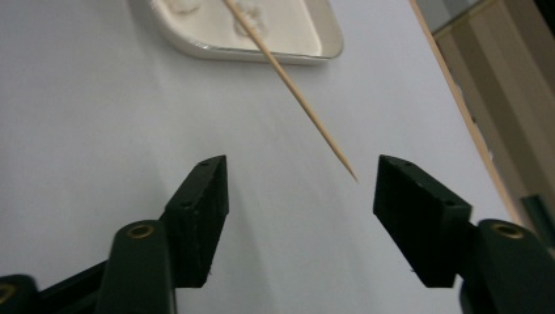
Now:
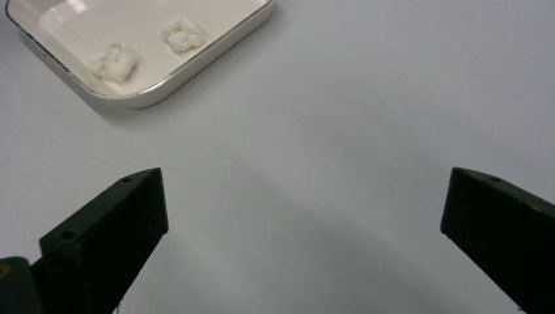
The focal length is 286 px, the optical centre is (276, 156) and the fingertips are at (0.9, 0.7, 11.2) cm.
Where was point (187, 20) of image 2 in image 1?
[266, 17]
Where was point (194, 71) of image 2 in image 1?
[239, 58]
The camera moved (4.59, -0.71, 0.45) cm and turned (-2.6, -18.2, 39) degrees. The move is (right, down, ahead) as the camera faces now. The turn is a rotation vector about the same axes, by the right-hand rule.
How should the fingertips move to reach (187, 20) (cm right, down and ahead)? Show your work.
Same point in image 1: (266, 17)
Lens distortion: small
Without the rotation = (266, 17) rotated by (2.6, 18.2, -39) degrees = (260, 11)
Shift in x = 260 - 187 = 73 px
Pixels from centre = 260 - 276 = -16 px
Depth = (focal length * move right - pixels from centre * move ahead) / shift = (286 * 4.59 - (-16) * 0.45) / 73 = (1312.74 - (-7.2)) / 73 = 1319.94 / 73 = 18.1 cm
Right of the camera = (x - centre x) * depth / focal length = (187 - 276) * 18.1 / 286 = -5.6 cm
Down from the camera = (y - centre y) * depth / focal length = (20 - 156) * 18.1 / 286 = -8.6 cm
Offset = (right, down, depth) - fingertips = (-5.6, -8.6, 18.1) - (0.9, 0.7, 11.2) = (-6.5, -9.3, 6.9) cm
Between the fingers? no
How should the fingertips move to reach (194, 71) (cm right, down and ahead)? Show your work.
Same point in image 1: (239, 58)
Lens distortion: small
Without the rotation = (239, 58) rotated by (2.6, 18.2, -39) degrees = (266, 62)
Shift in x = 266 - 194 = 72 px
Pixels from centre = 266 - 276 = -10 px
Depth = (focal length * move right - pixels from centre * move ahead) / shift = (286 * 4.59 - (-10) * 0.45) / 72 = (1312.74 - (-4.5)) / 72 = 1317.24 / 72 = 18.3 cm
Right of the camera = (x - centre x) * depth / focal length = (194 - 276) * 18.3 / 286 = -5.2 cm
Down from the camera = (y - centre y) * depth / focal length = (71 - 156) * 18.3 / 286 = -5.4 cm
Offset = (right, down, depth) - fingertips = (-5.2, -5.4, 18.3) - (0.9, 0.7, 11.2) = (-6.1, -6.1, 7.1) cm
Between the fingers? no
